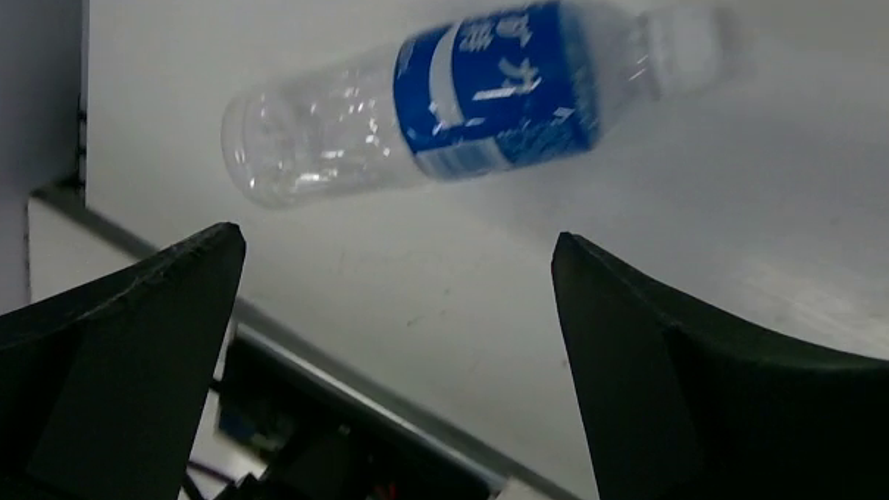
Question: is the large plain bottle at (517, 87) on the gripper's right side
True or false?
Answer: true

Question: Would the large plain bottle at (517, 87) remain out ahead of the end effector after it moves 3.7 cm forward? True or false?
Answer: true

